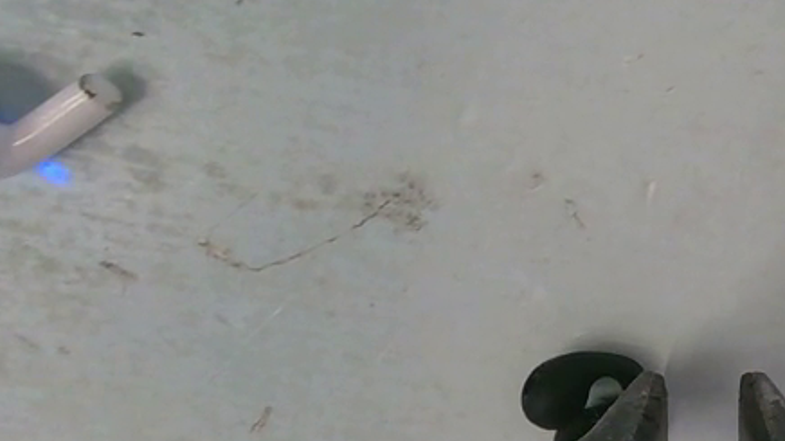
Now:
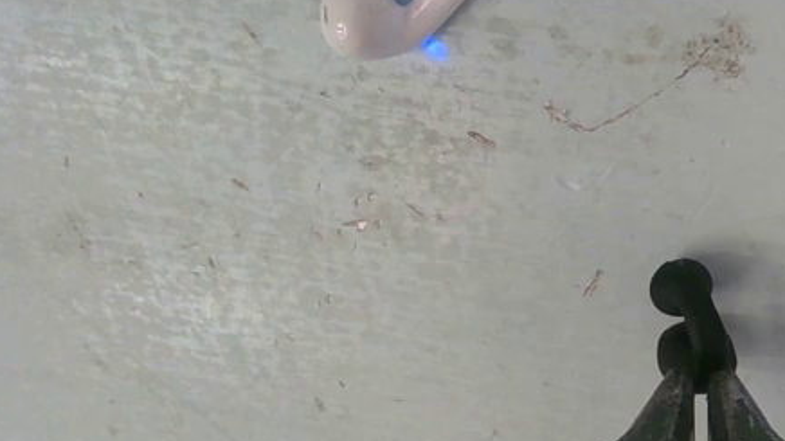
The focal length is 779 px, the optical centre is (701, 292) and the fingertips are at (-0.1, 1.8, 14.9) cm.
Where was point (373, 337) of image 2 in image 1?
out of view
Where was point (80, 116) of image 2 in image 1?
out of view
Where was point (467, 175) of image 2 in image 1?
[99, 307]
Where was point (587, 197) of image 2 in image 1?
[253, 335]
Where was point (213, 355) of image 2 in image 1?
out of view
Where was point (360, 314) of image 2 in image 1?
out of view
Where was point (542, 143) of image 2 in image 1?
[198, 279]
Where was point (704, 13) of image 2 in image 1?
[384, 168]
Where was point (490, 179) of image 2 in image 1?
[131, 312]
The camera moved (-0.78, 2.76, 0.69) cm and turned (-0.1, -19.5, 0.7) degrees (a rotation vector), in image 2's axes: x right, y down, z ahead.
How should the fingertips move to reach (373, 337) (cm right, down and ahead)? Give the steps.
In image 1: out of view, so can't triangulate
Estimated depth: about 18.6 cm
Right of the camera = (x - centre x) * depth / focal length = (373 - 701) * 18.6 / 779 = -7.8 cm
Down from the camera = (y - centre y) * depth / focal length = (337 - 292) * 18.6 / 779 = 1.1 cm
Offset = (right, down, depth) - fingertips = (-7.8, 1.1, 18.6) - (-0.1, 1.8, 14.9) = (-7.7, -0.7, 3.7) cm
Would the fingertips close on that exact spot? no
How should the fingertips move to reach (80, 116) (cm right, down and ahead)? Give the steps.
In image 1: out of view, so can't triangulate
Estimated depth: about 17.4 cm
Right of the camera: about -14.1 cm
Down from the camera: about -4.0 cm
Offset = (right, down, depth) - fingertips = (-14.1, -4.0, 17.4) - (-0.1, 1.8, 14.9) = (-14.0, -5.8, 2.5) cm
Would the fingertips close on that exact spot? no
